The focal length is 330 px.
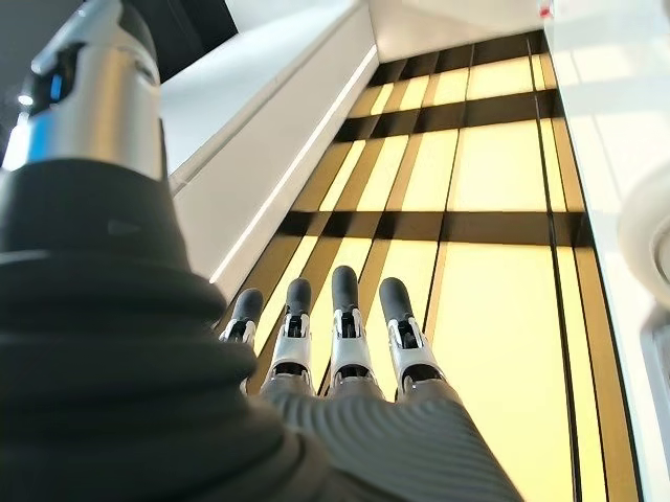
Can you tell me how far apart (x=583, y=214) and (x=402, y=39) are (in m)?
1.355

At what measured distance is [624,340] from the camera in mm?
480

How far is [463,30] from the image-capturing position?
155.3cm

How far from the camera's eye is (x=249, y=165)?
883 mm

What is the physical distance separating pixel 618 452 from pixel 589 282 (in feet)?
0.910

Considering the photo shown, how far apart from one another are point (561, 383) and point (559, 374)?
0.013 m

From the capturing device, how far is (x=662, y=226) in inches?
11.32

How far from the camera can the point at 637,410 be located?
1.396ft

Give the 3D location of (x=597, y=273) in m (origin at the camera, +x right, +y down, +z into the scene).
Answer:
(0.510, 0.071, 0.600)

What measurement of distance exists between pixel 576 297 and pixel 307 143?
0.839 meters

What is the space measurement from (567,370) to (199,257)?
0.703 meters

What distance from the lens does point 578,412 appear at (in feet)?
1.530

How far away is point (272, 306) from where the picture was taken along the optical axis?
2.676ft

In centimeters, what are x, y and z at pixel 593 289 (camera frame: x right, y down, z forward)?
(48.8, 9.6, 58.3)

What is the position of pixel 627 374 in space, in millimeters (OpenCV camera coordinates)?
(436, 195, 462)

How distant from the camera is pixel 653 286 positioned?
0.320 m

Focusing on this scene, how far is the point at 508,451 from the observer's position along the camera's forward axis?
46.1 cm

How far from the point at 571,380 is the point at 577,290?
0.567 feet
